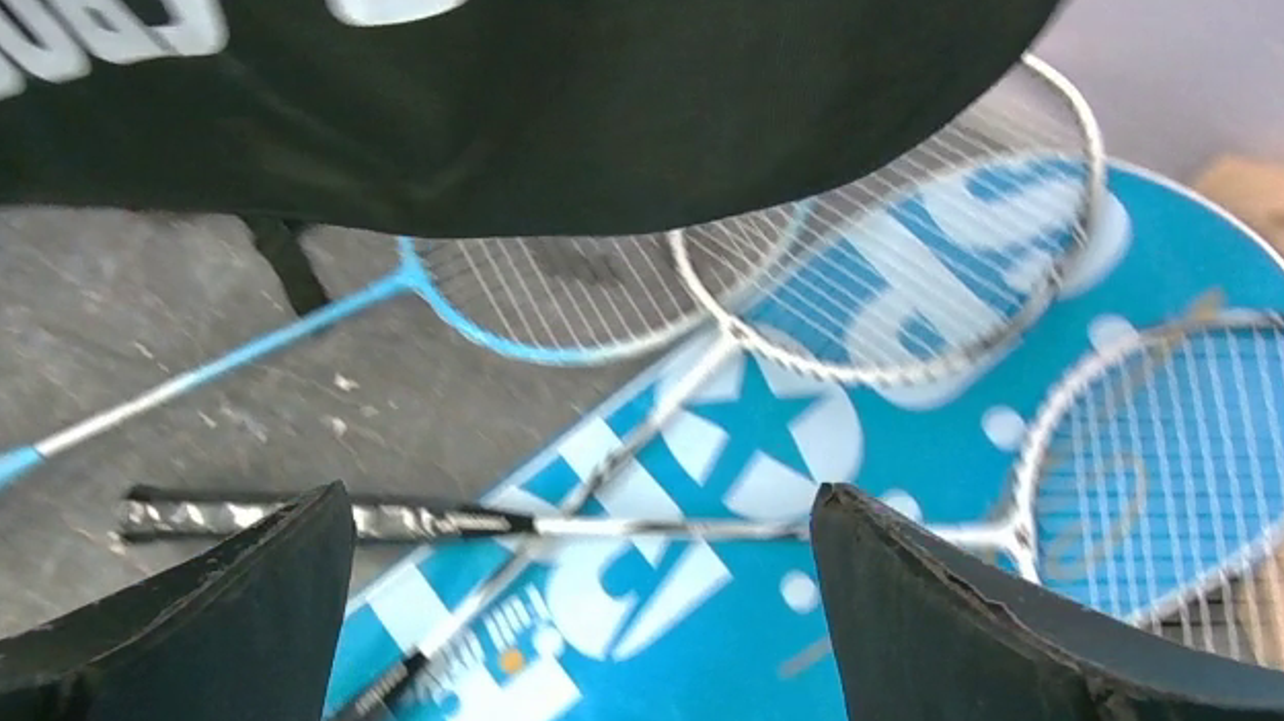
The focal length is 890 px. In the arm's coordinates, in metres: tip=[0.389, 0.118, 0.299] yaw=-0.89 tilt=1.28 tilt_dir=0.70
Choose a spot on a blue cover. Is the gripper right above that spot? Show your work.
Blue cover: at (635, 701)
Going straight down, the gripper lands at: (618, 672)
Gap right in the image ≈ 0.008 m
Gap up in the image ≈ -0.013 m
Image right, in the arm's axes = (cos(yaw), sin(yaw)) = (cos(-0.89), sin(-0.89)) = (0.629, -0.777)
Image up, in the arm's axes = (-sin(yaw), cos(yaw)) = (0.777, 0.629)
Move = gap right · image right + gap up · image up = 0.008 · (0.629, -0.777) + (-0.013) · (0.777, 0.629) = (-0.005, -0.014) m
New position = tip + move = (0.389, 0.118) + (-0.005, -0.014) = (0.384, 0.104) m
Distance to move = √((-0.005)² + (-0.014)²) = 0.015 m
Lined up (within 0.02 m)? 0.015 < 0.02, so yes
